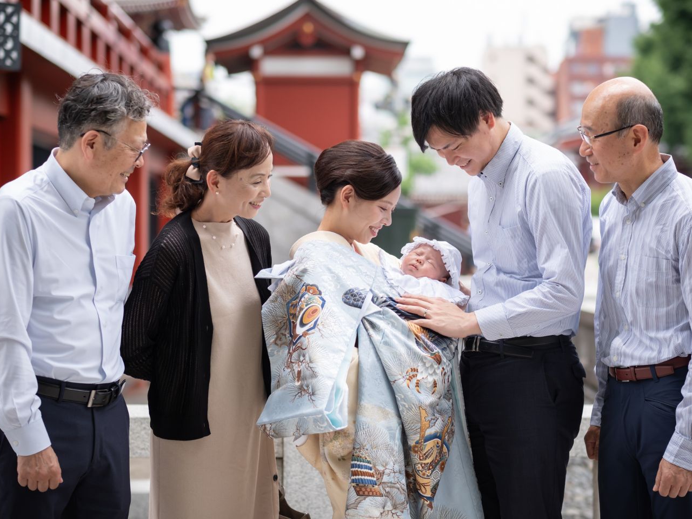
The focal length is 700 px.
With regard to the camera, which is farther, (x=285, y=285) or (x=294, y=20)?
(x=294, y=20)

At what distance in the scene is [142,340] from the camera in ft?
7.38

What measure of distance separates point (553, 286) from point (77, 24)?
23.4ft

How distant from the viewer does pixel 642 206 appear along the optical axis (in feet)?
7.31

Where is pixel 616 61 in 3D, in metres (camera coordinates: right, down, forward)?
(24.05, -17.56, 61.39)

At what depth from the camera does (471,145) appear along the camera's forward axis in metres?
2.31

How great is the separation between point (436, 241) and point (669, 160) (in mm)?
831

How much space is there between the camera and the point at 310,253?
2274 millimetres

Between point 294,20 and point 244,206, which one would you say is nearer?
point 244,206

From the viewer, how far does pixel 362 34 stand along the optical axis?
574 inches

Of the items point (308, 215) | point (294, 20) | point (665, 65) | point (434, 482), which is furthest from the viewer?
point (665, 65)

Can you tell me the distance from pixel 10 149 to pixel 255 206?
4794mm

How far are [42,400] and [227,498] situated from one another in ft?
2.30

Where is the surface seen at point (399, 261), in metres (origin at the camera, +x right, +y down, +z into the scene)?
(0.20, 0.01, 2.67)

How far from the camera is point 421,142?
2418 millimetres

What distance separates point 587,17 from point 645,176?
3107 inches

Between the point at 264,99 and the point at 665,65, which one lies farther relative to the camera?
the point at 665,65

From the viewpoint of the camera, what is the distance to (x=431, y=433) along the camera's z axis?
2203 mm

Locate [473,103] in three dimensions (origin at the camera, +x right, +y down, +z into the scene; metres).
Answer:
(0.41, -0.50, 2.24)

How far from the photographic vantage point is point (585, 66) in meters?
61.6

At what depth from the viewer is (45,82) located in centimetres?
680

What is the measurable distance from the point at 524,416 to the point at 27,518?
60.5 inches

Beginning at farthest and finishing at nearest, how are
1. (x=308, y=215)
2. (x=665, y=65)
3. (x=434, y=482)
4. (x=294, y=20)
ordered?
(x=665, y=65), (x=294, y=20), (x=308, y=215), (x=434, y=482)
